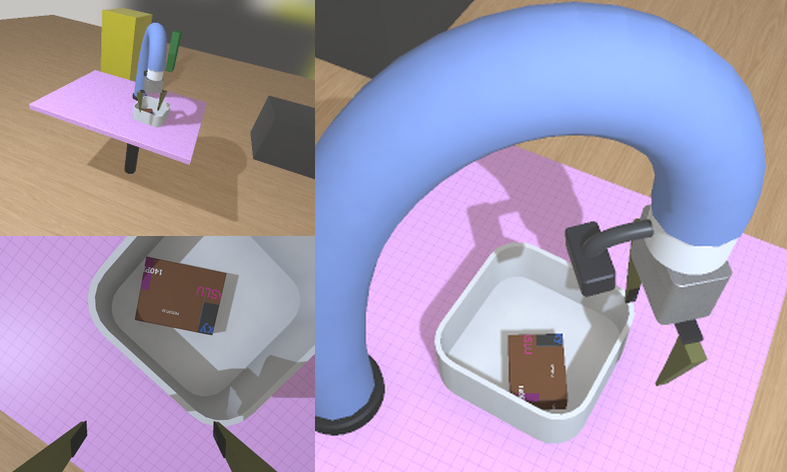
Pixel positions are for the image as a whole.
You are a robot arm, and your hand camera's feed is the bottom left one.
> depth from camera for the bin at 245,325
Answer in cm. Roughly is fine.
23
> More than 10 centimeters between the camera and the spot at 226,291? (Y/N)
Y.
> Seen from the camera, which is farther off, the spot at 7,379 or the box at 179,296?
spot at 7,379
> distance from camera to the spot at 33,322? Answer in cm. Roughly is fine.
24
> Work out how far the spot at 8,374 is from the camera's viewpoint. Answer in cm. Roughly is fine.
24
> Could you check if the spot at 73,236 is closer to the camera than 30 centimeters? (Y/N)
Y.
